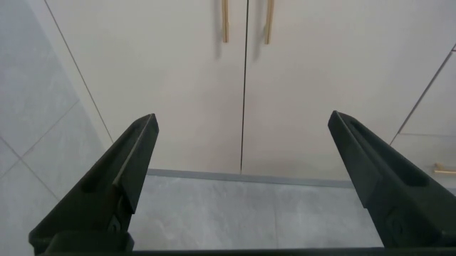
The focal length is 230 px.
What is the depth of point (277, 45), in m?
0.431
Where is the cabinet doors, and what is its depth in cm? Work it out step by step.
Position in the image: (320, 84)
Opposite edges: (246, 89), (423, 89)
Apparent size = 423 - 246 = 177 px
Physical size ≈ 36.4 cm
Depth = focal length * physical size / apparent size = 230 * 36.4 / 177 = 47.3 cm
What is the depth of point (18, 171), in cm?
44.9
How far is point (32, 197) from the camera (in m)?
0.481
